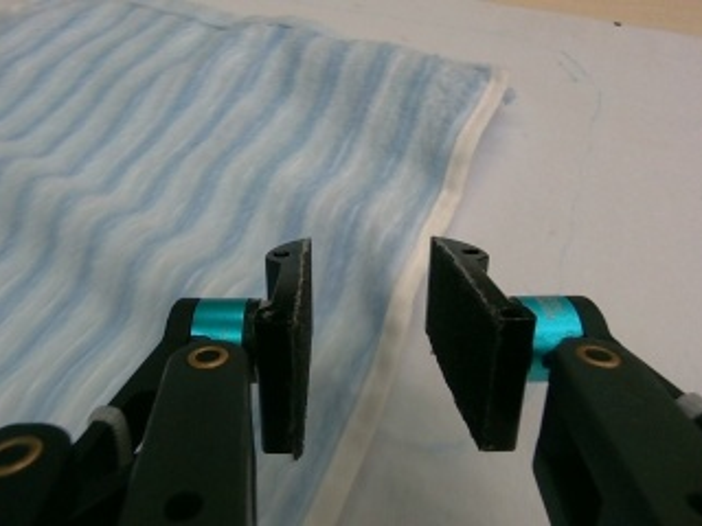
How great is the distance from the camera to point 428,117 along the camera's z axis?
17.9 cm

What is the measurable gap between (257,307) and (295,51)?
6.66 inches

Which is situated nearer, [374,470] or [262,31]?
[374,470]

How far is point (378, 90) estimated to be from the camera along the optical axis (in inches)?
7.61

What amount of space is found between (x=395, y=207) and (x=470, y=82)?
0.215 ft

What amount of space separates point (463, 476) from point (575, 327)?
0.057 m

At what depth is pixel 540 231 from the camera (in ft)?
0.506

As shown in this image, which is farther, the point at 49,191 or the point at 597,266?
the point at 49,191

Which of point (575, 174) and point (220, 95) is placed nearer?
point (575, 174)

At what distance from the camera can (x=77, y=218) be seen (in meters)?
0.164

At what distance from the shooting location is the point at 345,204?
0.534 feet

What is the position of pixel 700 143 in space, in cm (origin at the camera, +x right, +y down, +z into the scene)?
(12.1, -4.1, 17.1)

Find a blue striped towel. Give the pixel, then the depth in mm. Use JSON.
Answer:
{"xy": [130, 198], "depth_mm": 169}

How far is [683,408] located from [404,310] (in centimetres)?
8.0

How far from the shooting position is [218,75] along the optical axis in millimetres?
206

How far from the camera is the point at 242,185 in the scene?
0.170 m

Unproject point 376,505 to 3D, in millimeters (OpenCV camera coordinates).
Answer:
(6, 58, 113)

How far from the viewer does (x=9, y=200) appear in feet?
0.560
